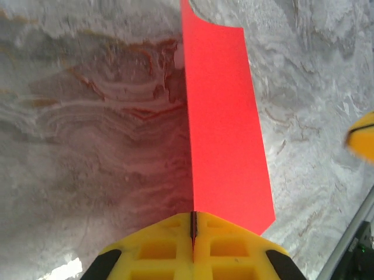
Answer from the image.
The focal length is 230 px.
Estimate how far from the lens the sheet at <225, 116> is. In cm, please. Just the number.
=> 18.3
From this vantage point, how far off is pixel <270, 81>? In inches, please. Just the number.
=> 9.1
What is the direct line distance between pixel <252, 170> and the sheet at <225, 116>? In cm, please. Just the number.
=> 5.8
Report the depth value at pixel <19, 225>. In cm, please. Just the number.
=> 9.7
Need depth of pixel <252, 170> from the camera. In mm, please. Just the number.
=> 206
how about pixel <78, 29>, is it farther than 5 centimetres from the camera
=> yep
